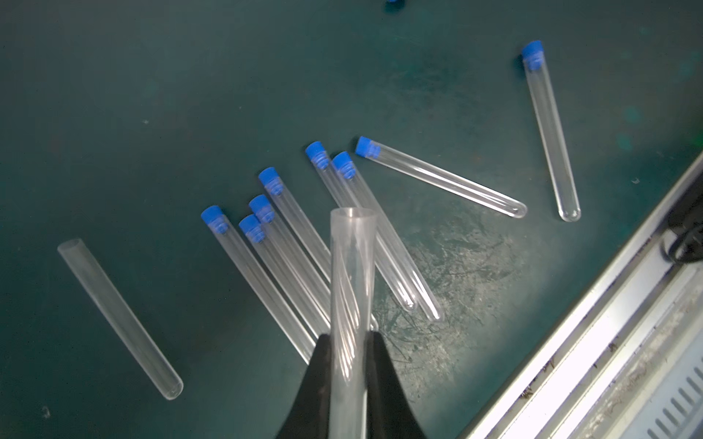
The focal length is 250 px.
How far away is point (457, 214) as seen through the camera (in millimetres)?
218

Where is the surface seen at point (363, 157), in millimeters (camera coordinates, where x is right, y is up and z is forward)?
(13, 47, 220)

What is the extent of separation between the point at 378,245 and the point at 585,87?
24.6 cm

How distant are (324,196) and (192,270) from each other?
125 mm

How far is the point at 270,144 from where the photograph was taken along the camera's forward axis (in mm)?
219

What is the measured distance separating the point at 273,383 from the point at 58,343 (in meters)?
0.174

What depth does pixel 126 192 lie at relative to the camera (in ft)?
0.689

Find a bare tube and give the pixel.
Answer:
[351, 266]

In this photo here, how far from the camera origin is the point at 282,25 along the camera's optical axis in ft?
0.757

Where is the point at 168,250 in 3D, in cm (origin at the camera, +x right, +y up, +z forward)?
(-15.1, -2.9, 20.6)

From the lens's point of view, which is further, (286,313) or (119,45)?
(119,45)

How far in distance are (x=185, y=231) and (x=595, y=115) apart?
387mm

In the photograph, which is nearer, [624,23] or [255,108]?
[255,108]

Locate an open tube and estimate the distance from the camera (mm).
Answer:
[119,319], 199 mm

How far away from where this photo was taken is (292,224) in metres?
0.211

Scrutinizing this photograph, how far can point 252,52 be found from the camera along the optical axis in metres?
0.227

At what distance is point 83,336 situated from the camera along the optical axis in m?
0.197

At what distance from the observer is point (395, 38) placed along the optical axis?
0.233m
